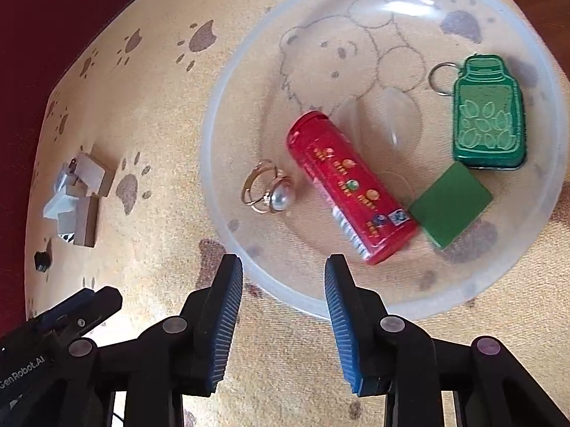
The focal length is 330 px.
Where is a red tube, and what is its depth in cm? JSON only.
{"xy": [376, 223], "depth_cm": 15.1}
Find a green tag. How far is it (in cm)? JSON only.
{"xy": [489, 130], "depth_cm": 14.3}
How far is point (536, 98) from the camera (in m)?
0.15
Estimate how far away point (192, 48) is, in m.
0.32
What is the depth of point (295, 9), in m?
0.22
